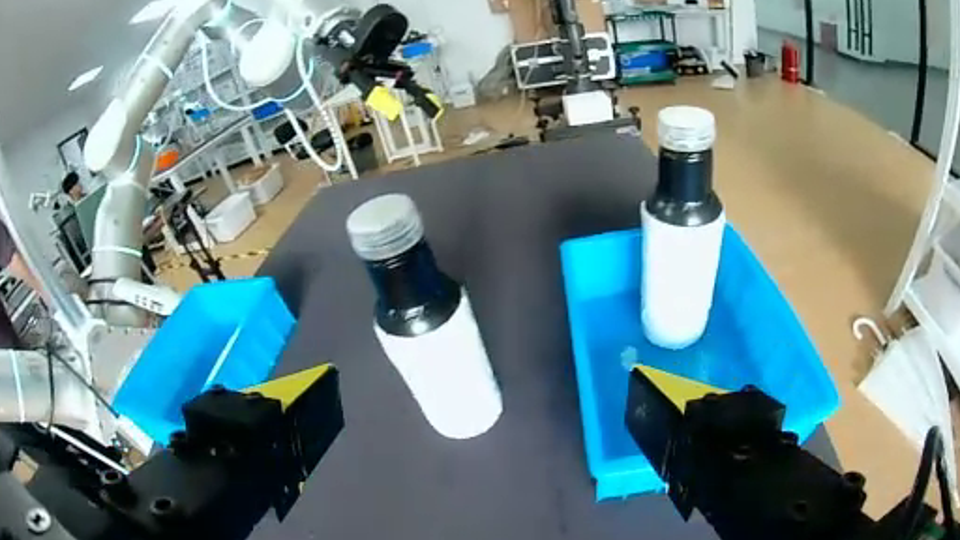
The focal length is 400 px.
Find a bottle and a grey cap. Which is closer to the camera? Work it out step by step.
Bottle: at (424, 325), depth ≈ 22.5 cm
Grey cap: at (387, 225), depth ≈ 19.8 cm
Comparison: 19.8 < 22.5
Closer: grey cap
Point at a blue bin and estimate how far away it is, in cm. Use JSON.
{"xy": [754, 344], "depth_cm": 28.3}
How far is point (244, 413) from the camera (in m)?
0.06
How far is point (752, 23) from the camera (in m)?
3.54
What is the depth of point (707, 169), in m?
0.24
